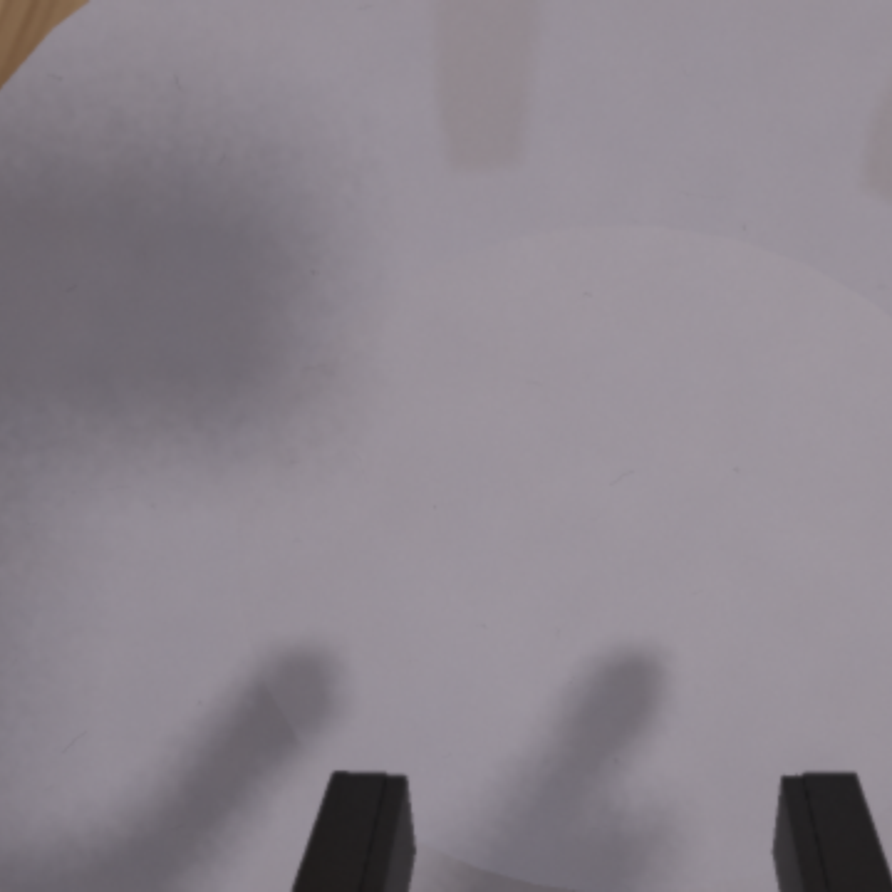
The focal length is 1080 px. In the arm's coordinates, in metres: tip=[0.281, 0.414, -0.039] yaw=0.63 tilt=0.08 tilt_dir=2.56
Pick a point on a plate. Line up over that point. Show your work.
Plate: at (630, 447)
Going straight down, the gripper lands at: (604, 563)
Offset right in the picture ~ 0.003 m
Offset up in the picture ~ 0.018 m
Picture right, in the arm's axes = (cos(yaw), sin(yaw)) = (cos(0.63), sin(0.63)) = (0.808, 0.589)
Picture up, in the arm's axes = (-sin(yaw), cos(yaw)) = (-0.589, 0.808)
Move = offset right * picture right + offset up * picture up = 0.003 * (0.808, 0.589) + 0.018 * (-0.589, 0.808) = (-0.008, 0.016) m
New position = tip + move = (0.281, 0.414) + (-0.008, 0.016) = (0.273, 0.430) m
Distance to move = sqrt((-0.008)**2 + 0.016**2) = 0.018 m
Lined up already (within 0.02 m)? 0.018 < 0.02, so yes
